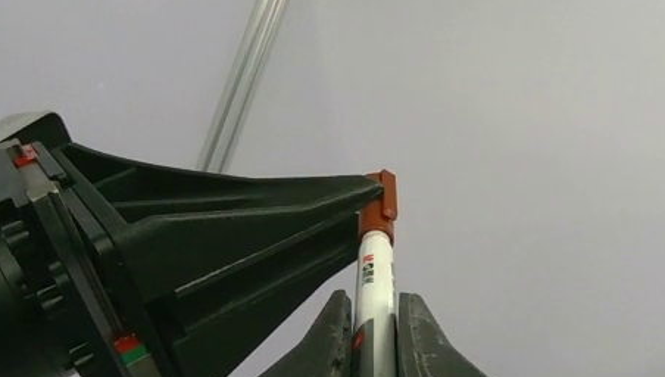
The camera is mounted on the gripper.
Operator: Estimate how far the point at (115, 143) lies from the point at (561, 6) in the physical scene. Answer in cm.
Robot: 56.3 cm
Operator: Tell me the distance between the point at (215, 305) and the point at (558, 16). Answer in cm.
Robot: 71.7 cm
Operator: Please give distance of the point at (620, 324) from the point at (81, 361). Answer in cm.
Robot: 64.3 cm
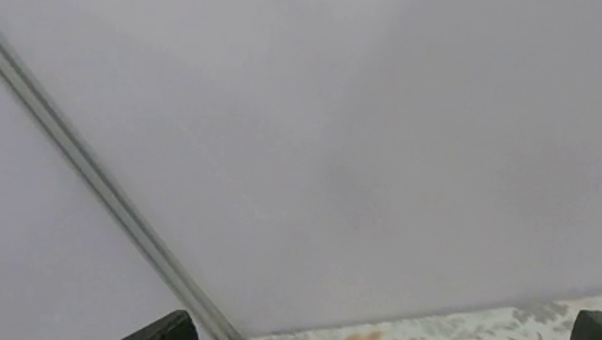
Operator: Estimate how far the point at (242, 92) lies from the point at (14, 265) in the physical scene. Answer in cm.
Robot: 39.8 cm
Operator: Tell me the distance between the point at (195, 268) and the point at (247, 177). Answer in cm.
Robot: 24.9 cm
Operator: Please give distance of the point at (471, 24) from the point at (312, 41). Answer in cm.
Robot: 18.9 cm
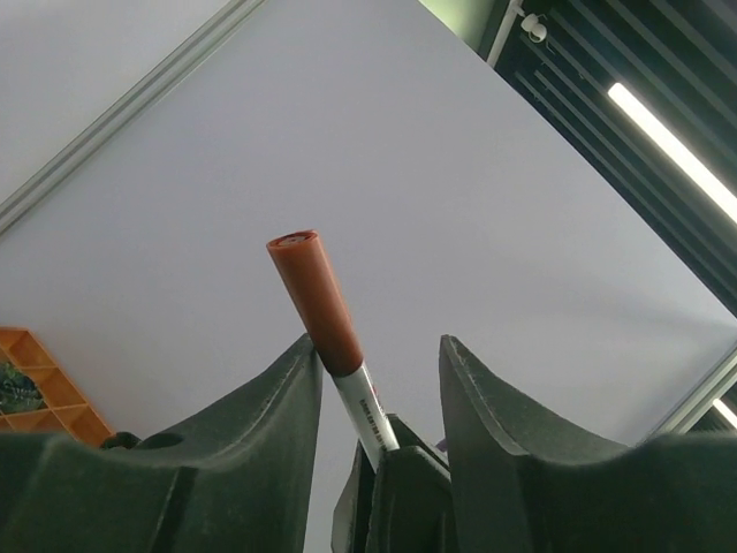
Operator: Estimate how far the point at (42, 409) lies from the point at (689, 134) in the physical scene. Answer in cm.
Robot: 257.4 cm
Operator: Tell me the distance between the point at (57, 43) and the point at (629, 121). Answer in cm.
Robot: 252.7 cm
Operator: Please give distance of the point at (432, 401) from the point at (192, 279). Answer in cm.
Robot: 45.8 cm
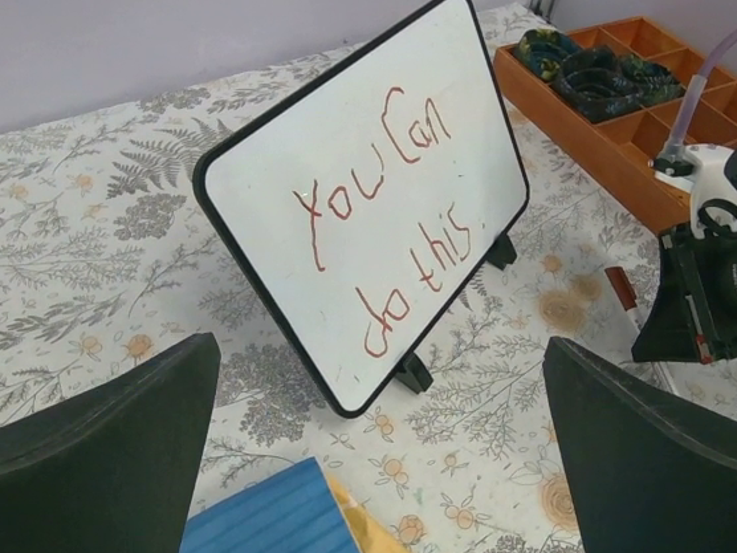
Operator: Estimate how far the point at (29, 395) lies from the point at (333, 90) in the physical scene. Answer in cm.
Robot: 31.3 cm
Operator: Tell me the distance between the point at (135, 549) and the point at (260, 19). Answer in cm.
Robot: 67.9 cm
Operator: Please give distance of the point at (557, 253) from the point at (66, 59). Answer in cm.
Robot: 53.4 cm
